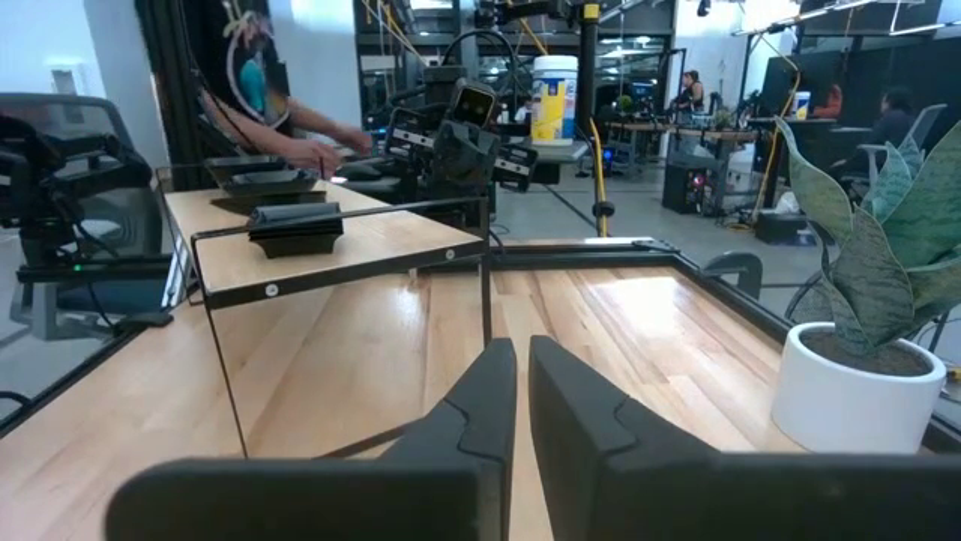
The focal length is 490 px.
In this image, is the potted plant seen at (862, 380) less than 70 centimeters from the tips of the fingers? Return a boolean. true
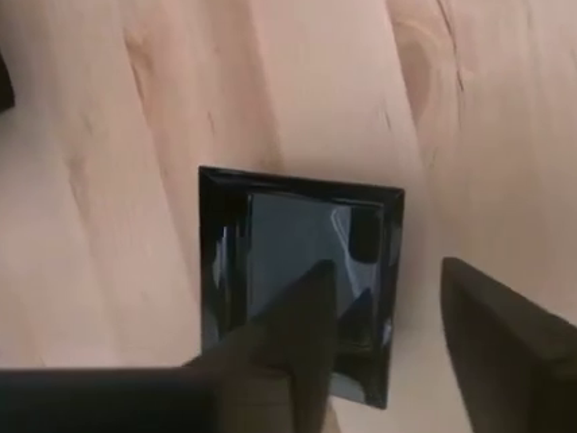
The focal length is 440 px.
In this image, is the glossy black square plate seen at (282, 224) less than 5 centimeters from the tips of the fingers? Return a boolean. true
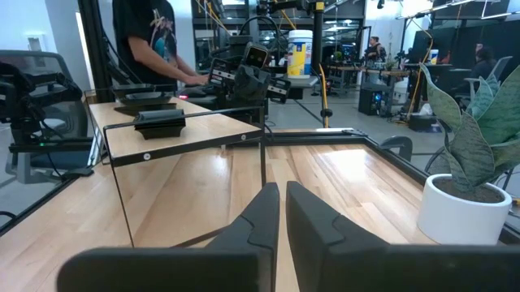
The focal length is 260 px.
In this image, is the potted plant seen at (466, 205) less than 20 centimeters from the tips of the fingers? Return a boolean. false
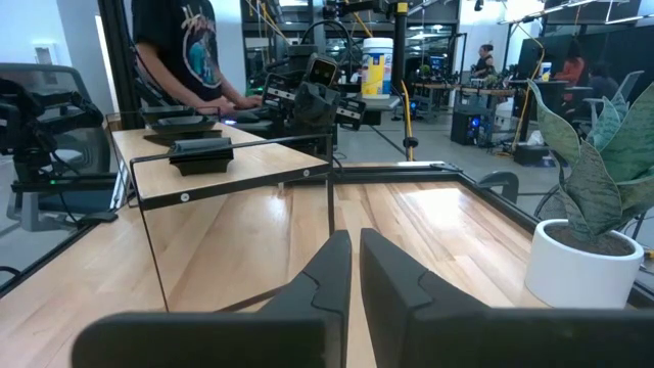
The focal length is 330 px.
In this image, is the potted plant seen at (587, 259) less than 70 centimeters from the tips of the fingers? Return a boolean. true
